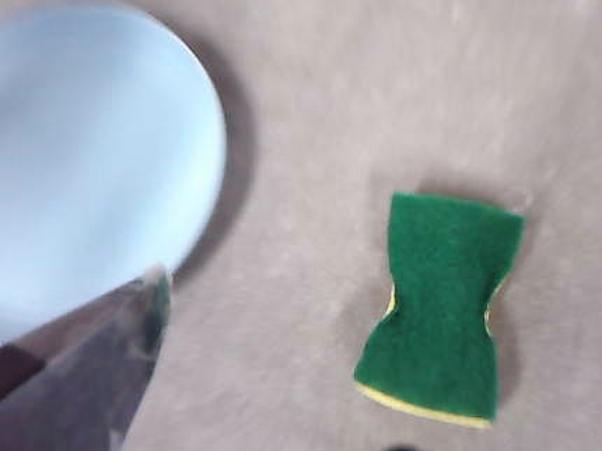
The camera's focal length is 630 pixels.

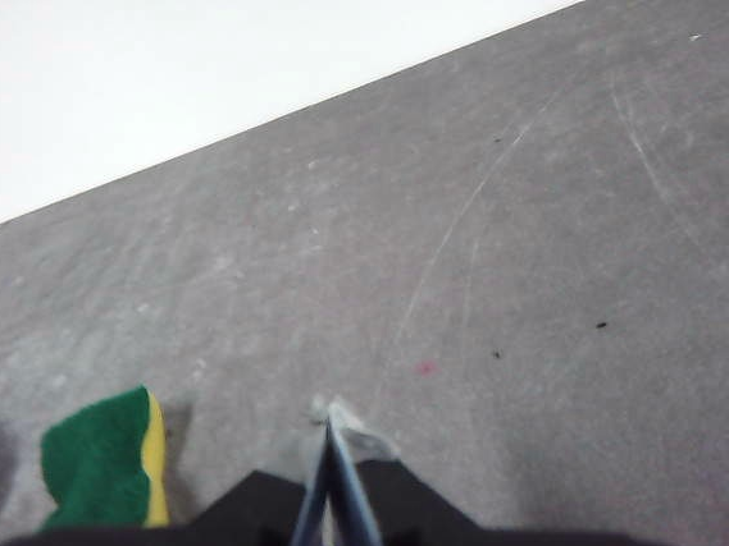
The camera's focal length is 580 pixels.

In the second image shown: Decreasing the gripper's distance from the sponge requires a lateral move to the left.
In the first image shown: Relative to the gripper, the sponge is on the right.
